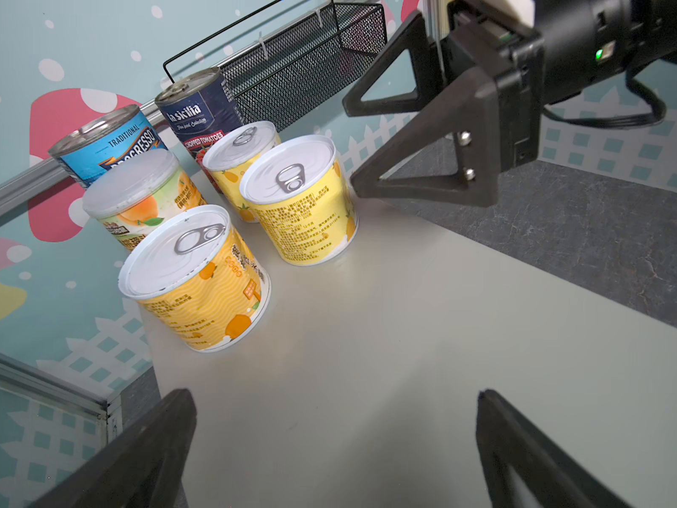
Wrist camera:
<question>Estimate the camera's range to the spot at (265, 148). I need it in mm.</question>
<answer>246 millimeters</answer>
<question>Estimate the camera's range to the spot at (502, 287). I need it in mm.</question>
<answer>165 millimeters</answer>
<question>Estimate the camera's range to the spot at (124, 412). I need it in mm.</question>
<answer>620 millimeters</answer>
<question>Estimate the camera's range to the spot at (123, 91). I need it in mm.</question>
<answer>473 millimeters</answer>
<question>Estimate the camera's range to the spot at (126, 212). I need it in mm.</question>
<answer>202 millimeters</answer>
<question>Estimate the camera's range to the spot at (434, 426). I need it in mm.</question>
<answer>132 millimeters</answer>
